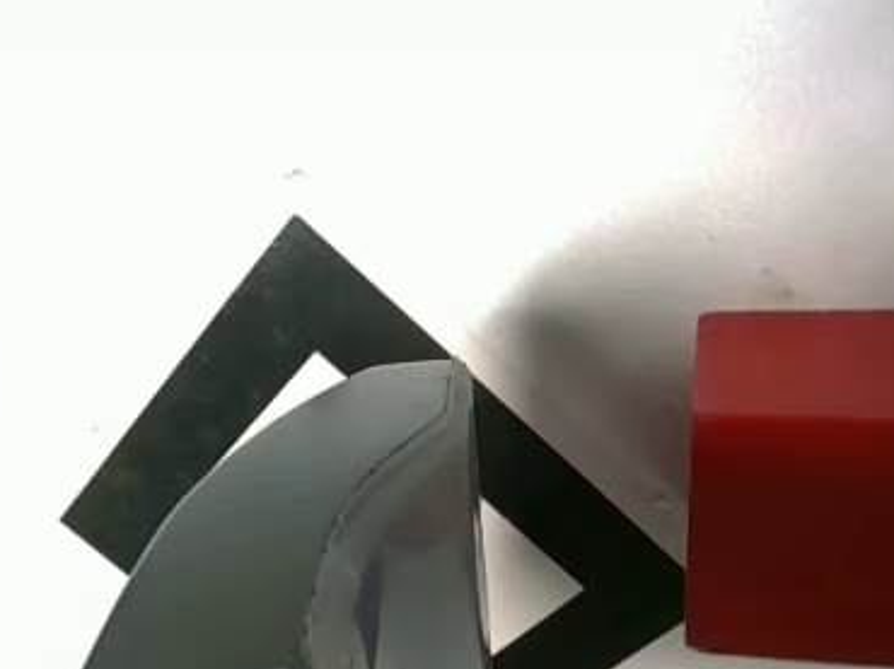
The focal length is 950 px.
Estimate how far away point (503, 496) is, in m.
0.182
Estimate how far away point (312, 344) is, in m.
0.176
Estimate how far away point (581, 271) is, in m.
0.157
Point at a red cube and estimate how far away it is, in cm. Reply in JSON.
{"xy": [856, 433], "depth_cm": 11.6}
